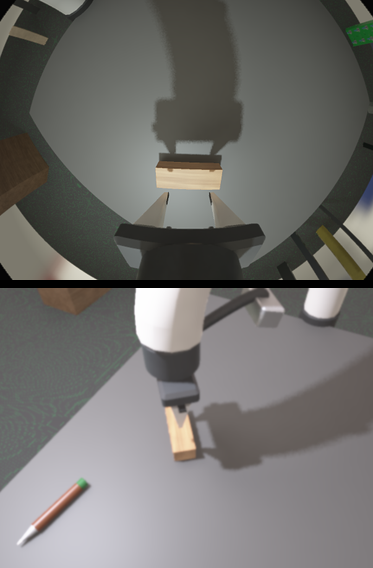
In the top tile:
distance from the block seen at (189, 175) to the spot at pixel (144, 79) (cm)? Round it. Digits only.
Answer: 17
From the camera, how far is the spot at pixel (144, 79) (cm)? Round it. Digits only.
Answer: 20
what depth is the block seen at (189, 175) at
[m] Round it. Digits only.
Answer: 0.21
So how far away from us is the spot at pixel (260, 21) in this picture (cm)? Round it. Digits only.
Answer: 17
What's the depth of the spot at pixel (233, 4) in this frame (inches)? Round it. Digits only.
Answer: 7
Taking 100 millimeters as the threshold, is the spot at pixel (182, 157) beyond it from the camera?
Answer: yep
